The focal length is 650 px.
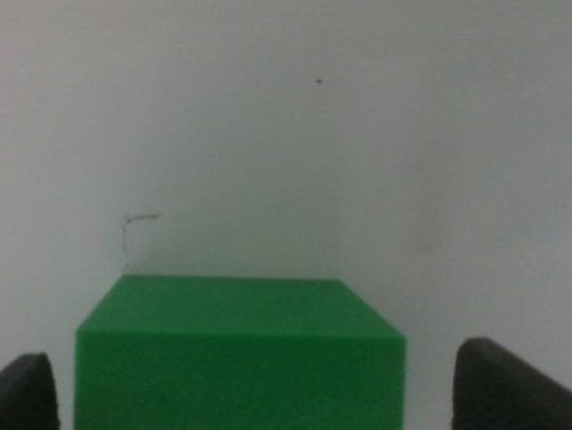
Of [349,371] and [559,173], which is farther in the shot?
[559,173]

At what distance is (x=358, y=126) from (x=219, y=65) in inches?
1.40

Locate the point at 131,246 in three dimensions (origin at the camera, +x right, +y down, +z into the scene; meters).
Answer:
(-0.036, 0.007, 0.152)

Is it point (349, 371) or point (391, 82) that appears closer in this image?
point (349, 371)

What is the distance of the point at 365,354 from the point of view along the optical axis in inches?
4.69

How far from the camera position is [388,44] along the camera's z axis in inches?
6.16

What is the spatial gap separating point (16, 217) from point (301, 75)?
0.074 m

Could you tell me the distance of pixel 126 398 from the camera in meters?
0.107

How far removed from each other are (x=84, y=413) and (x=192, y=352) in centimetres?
2.0

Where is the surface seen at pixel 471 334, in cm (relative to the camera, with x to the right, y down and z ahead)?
(4.5, 2.9, 16.0)

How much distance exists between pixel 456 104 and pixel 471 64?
0.010 meters

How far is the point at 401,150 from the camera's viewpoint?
0.157 meters

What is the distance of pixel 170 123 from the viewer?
0.499 feet

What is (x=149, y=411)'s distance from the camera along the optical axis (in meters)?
0.107

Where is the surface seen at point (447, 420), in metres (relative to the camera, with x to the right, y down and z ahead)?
(0.039, 0.050, 0.159)

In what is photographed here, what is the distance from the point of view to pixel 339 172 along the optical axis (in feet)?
0.512

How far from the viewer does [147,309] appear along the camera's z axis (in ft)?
0.402

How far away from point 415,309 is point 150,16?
0.305ft

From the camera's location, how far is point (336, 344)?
0.114 m

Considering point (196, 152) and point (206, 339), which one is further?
point (196, 152)

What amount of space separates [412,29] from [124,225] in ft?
0.268
